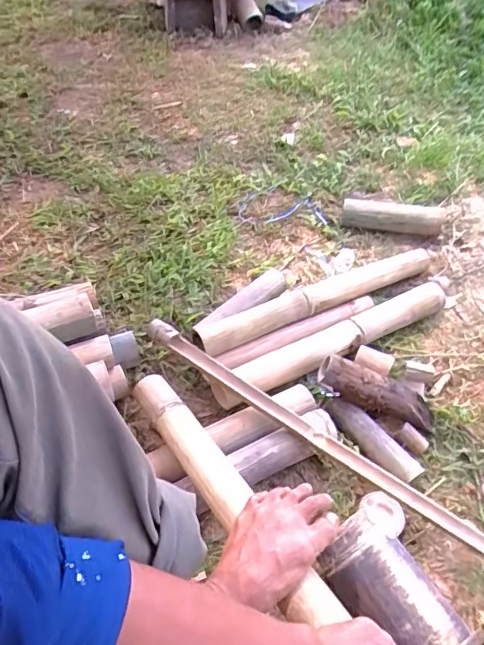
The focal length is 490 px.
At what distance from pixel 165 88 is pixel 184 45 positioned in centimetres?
31.1

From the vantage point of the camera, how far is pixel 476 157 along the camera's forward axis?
4.586 ft

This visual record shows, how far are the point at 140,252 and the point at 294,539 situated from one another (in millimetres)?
729

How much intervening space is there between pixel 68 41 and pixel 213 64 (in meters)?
0.563

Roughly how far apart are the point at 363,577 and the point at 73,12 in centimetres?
224.4

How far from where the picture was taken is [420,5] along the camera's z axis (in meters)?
1.944

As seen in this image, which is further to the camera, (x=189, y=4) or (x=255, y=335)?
(x=189, y=4)

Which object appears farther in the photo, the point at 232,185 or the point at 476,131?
the point at 476,131

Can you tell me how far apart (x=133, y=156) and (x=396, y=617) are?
1217 millimetres

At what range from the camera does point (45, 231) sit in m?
1.130

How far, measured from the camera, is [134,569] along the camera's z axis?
34.5cm

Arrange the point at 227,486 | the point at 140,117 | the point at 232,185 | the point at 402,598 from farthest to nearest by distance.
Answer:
the point at 140,117 → the point at 232,185 → the point at 227,486 → the point at 402,598

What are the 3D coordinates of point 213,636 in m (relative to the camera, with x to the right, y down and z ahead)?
(-0.020, 0.228, 0.357)

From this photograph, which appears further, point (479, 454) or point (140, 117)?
point (140, 117)

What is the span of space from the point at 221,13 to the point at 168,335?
5.332 feet

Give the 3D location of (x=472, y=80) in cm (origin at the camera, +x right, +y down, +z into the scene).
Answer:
(77.4, -81.3, 165.3)

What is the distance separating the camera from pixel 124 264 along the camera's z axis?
1057 mm

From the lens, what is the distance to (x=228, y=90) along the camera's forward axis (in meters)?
1.649

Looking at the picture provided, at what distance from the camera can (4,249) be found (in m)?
1.085

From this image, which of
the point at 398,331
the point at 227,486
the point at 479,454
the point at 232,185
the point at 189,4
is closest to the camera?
the point at 227,486

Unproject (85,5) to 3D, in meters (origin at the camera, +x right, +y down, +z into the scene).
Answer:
(-0.642, -1.303, 2.023)

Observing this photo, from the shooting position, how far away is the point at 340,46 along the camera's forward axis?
1856 mm

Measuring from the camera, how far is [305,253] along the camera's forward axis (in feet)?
3.870
